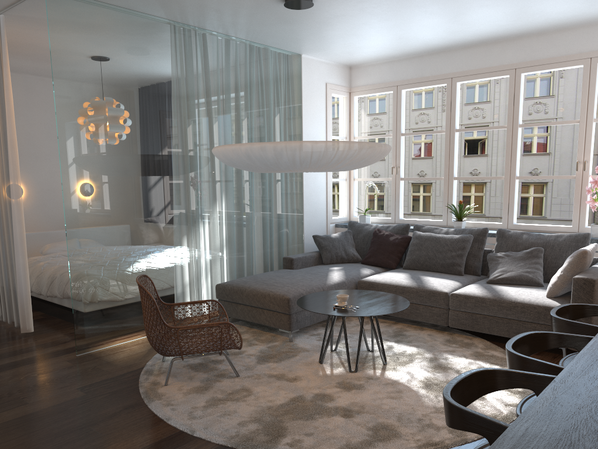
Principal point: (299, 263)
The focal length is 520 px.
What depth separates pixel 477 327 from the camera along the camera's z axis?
14.2 ft

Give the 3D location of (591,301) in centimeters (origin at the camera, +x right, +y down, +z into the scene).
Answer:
(212, 28, 375)

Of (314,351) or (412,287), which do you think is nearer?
(314,351)

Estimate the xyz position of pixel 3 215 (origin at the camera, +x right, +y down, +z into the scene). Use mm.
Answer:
(-2793, -452, 4876)

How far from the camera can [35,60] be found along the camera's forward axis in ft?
19.7

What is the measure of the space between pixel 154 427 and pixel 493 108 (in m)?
62.6

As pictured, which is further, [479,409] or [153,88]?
[153,88]

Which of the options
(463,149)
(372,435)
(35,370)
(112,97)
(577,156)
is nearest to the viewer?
(372,435)

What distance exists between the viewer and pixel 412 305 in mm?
4716

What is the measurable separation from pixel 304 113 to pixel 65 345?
3.57 metres

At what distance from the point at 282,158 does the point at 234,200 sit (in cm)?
174

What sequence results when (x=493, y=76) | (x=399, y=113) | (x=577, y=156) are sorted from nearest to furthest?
(x=577, y=156), (x=493, y=76), (x=399, y=113)

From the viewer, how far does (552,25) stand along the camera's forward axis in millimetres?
4885

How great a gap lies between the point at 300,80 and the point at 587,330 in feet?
14.4

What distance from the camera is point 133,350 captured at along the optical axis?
14.1 ft

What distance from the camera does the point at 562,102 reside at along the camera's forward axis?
2103 inches

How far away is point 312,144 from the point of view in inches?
140

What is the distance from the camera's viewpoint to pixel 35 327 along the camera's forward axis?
502cm

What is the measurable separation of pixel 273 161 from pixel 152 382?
1775 millimetres

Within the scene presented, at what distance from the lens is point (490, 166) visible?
5909 cm

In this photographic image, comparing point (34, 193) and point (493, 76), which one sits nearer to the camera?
point (493, 76)

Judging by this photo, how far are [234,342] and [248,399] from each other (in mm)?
438

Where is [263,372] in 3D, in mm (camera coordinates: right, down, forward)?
(-260, 788, 3745)
